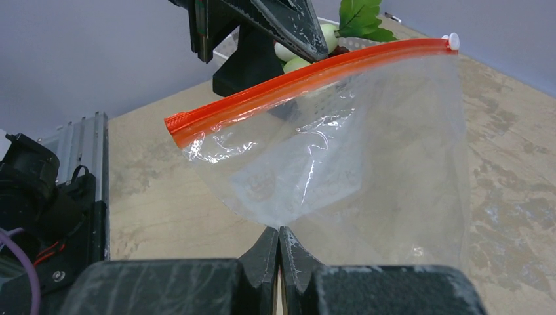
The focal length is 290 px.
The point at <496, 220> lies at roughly 0.33 m from the camera.
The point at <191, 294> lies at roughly 0.03 m from the camera.
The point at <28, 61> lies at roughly 0.52 m from the camera.
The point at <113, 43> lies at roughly 0.55 m from the camera.
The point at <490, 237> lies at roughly 0.32 m from the camera.
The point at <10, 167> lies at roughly 0.32 m from the camera.
